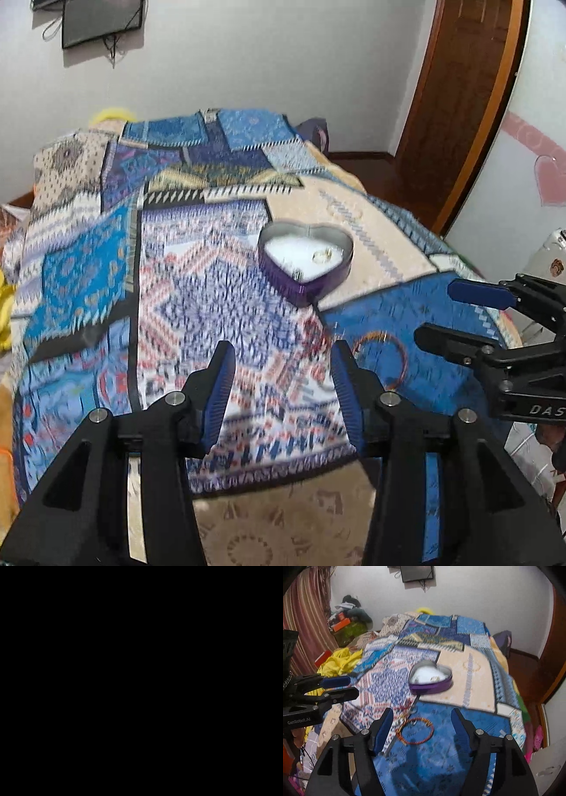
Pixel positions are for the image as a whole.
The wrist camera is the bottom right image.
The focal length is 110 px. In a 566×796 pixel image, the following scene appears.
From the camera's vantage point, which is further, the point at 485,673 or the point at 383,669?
the point at 383,669

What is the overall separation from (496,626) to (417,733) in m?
1.624

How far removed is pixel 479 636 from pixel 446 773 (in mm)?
685

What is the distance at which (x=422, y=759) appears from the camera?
0.470ft

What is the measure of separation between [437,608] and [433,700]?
4.599ft

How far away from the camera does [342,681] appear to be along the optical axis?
0.151 metres

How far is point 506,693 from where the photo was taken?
0.658ft

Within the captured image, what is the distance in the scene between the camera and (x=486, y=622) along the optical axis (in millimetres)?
1099

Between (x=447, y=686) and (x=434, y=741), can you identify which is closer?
(x=434, y=741)

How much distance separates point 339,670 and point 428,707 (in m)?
0.651

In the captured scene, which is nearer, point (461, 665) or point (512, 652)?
point (461, 665)

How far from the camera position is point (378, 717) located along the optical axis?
0.660 ft

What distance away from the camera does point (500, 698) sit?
0.193 meters

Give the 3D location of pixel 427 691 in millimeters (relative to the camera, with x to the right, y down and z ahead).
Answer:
(15, 17, 231)

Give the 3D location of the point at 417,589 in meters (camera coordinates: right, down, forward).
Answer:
(-0.051, -1.202, 1.023)

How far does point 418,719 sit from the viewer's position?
0.657 ft

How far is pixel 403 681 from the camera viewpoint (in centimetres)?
28.1

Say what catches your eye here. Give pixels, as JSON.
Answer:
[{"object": "orange bangle", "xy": [415, 733]}, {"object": "television", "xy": [417, 573]}]
